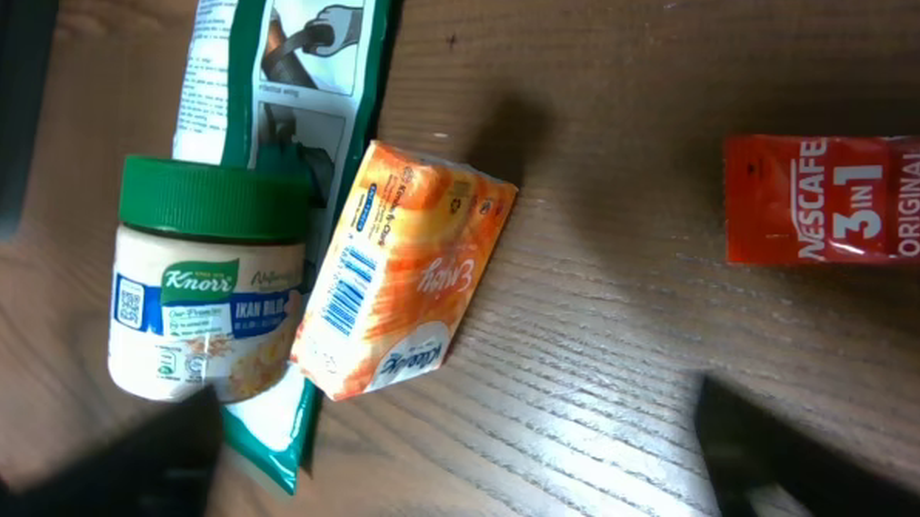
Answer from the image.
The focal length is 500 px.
Sorting the image centre and the Knorr jar by x descending, which comes first, the centre or the object? the centre
Does the right side of the frame lie nearer to the Knorr jar than the left side does? no
Someone who gets it right says the red Nescafe sachet seen at (x=840, y=195) is on which side of the gripper in the camera view, left or right? right
If a portrait-mode effect kept the foreground crisp and blurred the background, which of the red Nescafe sachet seen at (x=840, y=195) or the Knorr jar would end up sharper? the red Nescafe sachet
Someone ordered these by distance from the lens, farthest first: the Knorr jar, then the red Nescafe sachet seen at (x=840, y=195). Is that wrong or correct? correct
